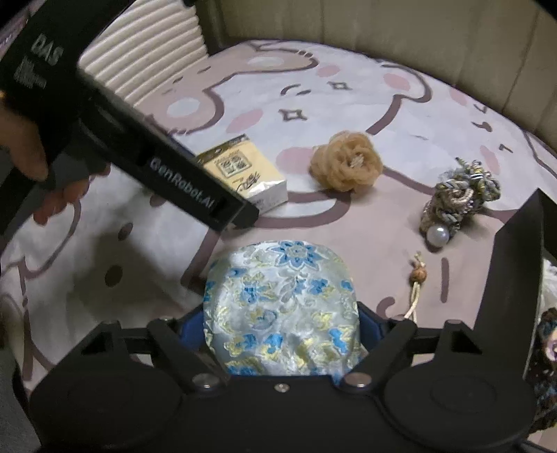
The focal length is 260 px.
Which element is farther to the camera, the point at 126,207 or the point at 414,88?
the point at 414,88

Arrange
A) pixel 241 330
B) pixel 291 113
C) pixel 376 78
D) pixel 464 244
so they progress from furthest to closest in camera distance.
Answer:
1. pixel 376 78
2. pixel 291 113
3. pixel 464 244
4. pixel 241 330

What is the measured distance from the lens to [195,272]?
7.03 inches

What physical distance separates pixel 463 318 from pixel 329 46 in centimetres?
47.1

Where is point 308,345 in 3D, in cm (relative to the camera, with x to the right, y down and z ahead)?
(1.0, 4.3, 10.1)

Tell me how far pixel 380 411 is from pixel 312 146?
0.766 ft

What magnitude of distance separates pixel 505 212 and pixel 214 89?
0.404 metres

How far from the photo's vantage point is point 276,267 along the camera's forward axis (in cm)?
12.6

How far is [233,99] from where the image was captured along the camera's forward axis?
0.985ft

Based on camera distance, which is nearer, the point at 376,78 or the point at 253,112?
the point at 253,112

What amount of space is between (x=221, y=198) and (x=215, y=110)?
243 millimetres

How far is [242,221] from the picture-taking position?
0.536ft

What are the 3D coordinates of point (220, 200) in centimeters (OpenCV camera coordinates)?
(-2.7, -1.8, 10.8)

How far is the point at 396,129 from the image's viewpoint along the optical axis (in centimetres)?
24.8

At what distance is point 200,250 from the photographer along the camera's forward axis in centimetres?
18.8

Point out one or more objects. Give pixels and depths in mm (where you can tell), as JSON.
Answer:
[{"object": "pearl", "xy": [455, 201], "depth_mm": 157}, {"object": "blue-flowered brocade pouch", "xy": [282, 306], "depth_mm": 113}, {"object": "tan fabric flower", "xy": [348, 163], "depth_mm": 193}, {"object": "ribbed white pillow", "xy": [146, 58], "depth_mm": 330}, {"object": "black box", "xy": [505, 279], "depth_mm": 133}, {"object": "cord", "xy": [417, 275]}]

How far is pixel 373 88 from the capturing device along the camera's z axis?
0.293 meters

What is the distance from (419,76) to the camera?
30.7cm
